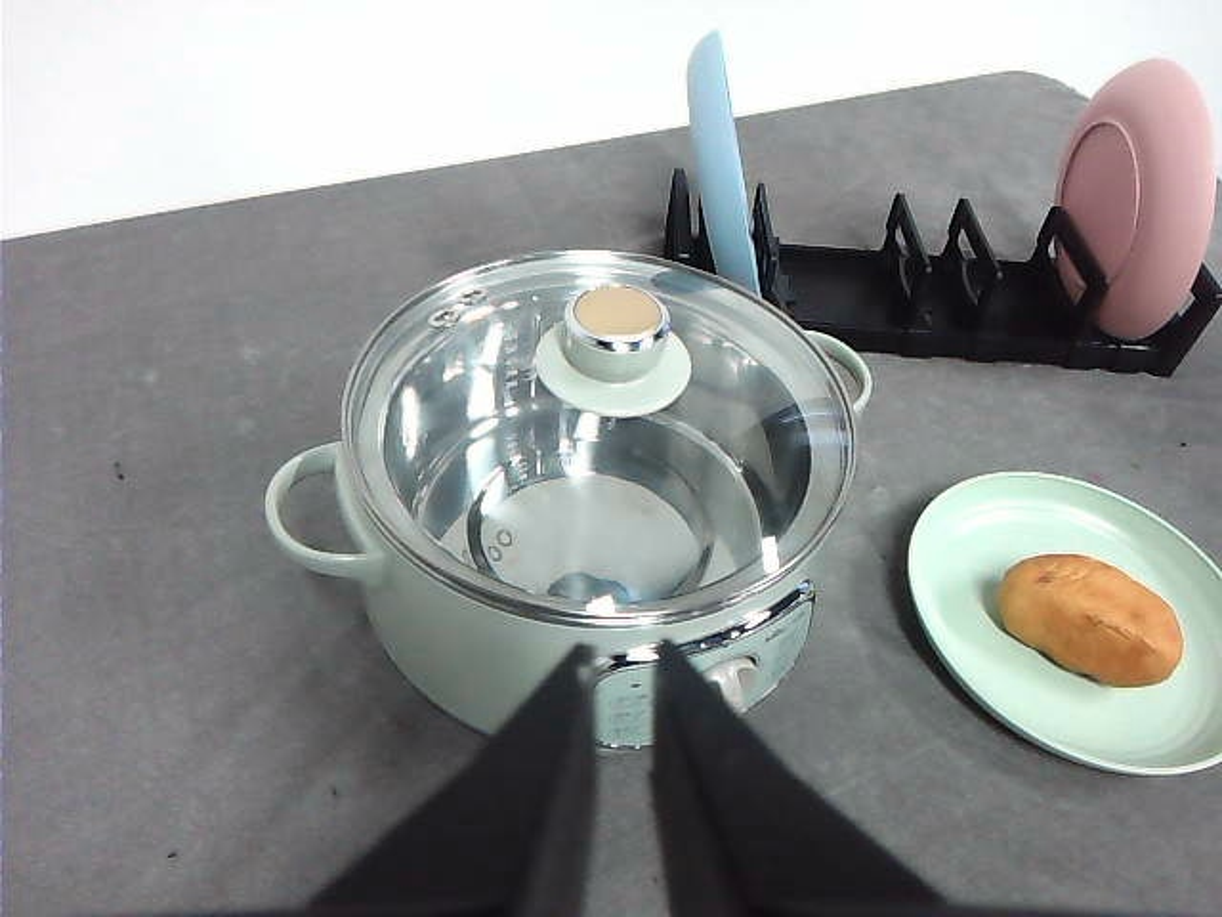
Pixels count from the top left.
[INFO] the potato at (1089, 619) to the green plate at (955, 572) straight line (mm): 88
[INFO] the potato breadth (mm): 64
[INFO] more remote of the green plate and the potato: green plate
